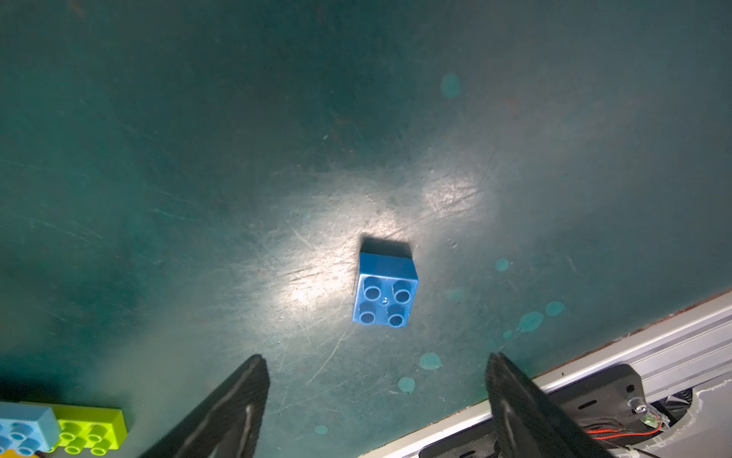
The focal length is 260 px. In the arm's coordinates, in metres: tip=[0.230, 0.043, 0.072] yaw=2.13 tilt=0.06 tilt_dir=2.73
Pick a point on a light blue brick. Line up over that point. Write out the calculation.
Light blue brick: pixel (387, 274)
Going straight down, the gripper lands at: (364, 292)
Offset right in the picture: about 0.012 m
Offset up in the picture: about 0.008 m
Picture right, in the arm's axes = (cos(yaw), sin(yaw)) = (cos(2.13), sin(2.13)) = (-0.531, 0.848)
Picture up, in the arm's axes = (-sin(yaw), cos(yaw)) = (-0.848, -0.531)
Move = offset right * picture right + offset up * picture up = 0.012 * (-0.531, 0.848) + 0.008 * (-0.848, -0.531) = (-0.013, 0.006) m
Target = tip + move = (0.230, 0.043) + (-0.013, 0.006) = (0.217, 0.049) m
Distance to move = sqrt((-0.013)^2 + 0.006^2) = 0.014 m
Already lined up (within 0.02 m)? 0.014 < 0.02, so yes
